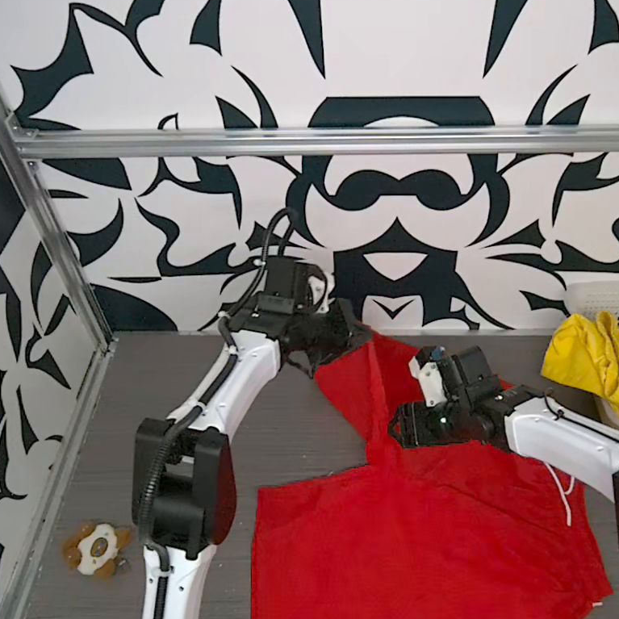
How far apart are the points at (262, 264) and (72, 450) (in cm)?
56.3
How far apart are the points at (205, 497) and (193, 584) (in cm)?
10.3
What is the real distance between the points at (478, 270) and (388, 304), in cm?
19.0
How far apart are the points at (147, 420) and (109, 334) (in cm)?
74.5
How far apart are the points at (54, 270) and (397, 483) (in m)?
0.74
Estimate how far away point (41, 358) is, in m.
1.08
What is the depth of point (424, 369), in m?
0.91
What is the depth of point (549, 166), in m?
1.02
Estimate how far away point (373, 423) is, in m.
0.99
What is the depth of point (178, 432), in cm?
62.8
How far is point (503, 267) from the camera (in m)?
1.18
